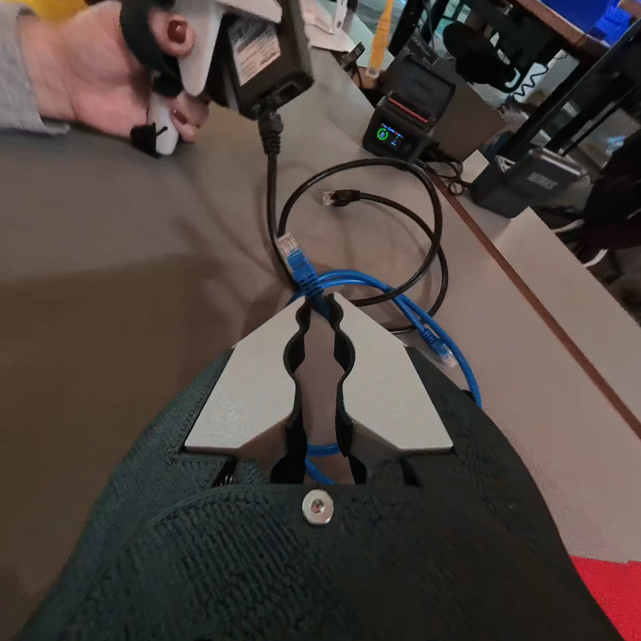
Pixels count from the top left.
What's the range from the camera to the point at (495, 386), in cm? Roughly 24.4 centimetres.
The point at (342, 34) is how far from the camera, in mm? Roughly 518 millimetres.
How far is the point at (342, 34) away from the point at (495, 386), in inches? Roughly 26.7 inches.
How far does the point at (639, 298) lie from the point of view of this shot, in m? Roughly 1.752 metres.
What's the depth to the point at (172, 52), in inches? Roughly 6.6 inches.
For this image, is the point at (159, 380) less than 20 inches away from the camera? Yes.
